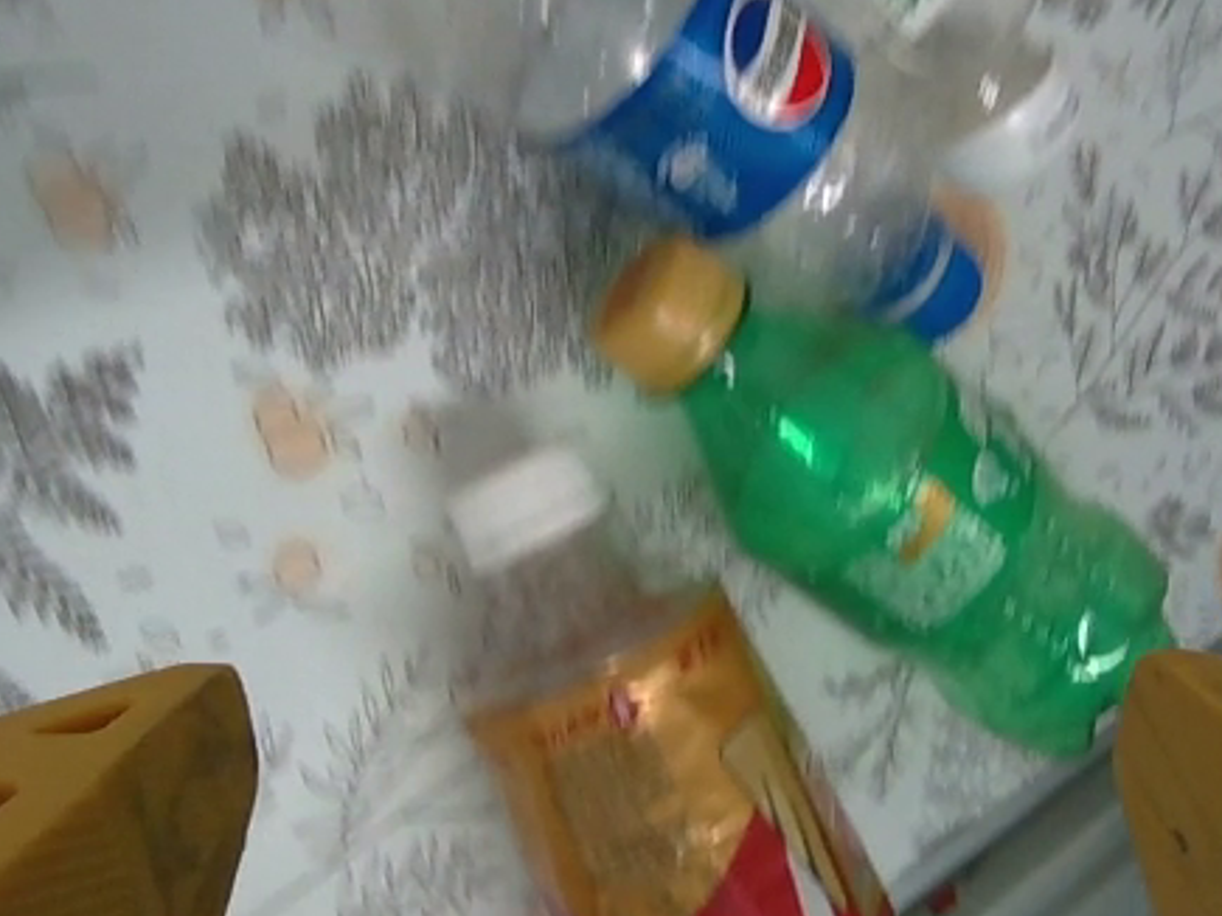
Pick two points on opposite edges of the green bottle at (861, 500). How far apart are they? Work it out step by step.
Real size ~ 5.3 cm
Edges: (795, 583), (954, 386)
Size in pixels = sqrt((954 - 795)**2 + (583 - 386)**2) = 253 px
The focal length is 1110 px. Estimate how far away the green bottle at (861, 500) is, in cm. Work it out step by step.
Distance = focal length * real size / size in pixels = 1110 * 5.3 / 253 = 23.3 cm
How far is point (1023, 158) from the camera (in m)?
0.27
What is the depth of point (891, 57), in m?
0.25
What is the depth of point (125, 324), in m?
0.21
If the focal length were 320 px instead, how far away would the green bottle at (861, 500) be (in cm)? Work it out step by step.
Distance = focal length * real size / size in pixels = 320 * 5.3 / 253 = 6.7 cm
